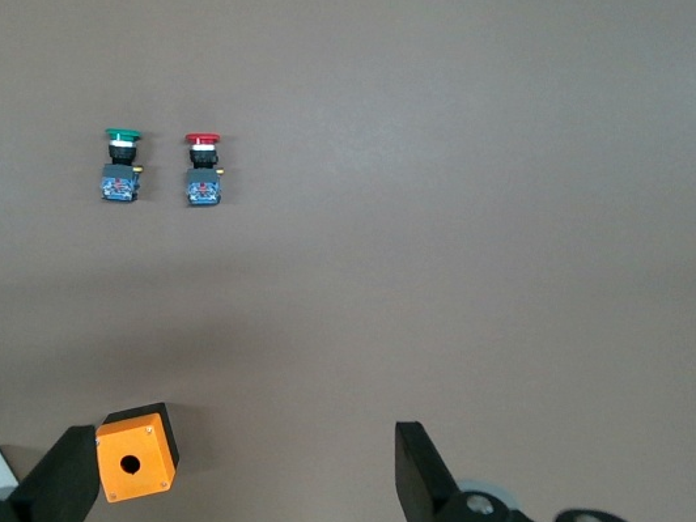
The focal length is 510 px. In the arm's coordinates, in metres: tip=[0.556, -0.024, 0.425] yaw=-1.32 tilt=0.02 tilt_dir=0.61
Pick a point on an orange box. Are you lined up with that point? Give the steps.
Orange box: at (136, 442)
Going straight down, the gripper lands at: (271, 264)
Gap right in the picture ≈ -0.148 m
Gap up in the picture ≈ -0.188 m
Picture right, in the arm's axes = (cos(yaw), sin(yaw)) = (cos(-1.32), sin(-1.32)) = (0.248, -0.969)
Picture up, in the arm's axes = (-sin(yaw), cos(yaw)) = (0.969, 0.248)
Move = gap right × picture right + gap up × picture up = -0.148 × (0.248, -0.969) + (-0.188) × (0.969, 0.248) = (-0.219, 0.097) m
New position = tip + move = (0.556, -0.024) + (-0.219, 0.097) = (0.337, 0.073) m
Distance to move = √((-0.219)² + 0.097²) = 0.240 m
Lined up (within 0.02 m)? 0.240 ≥ 0.02, so no
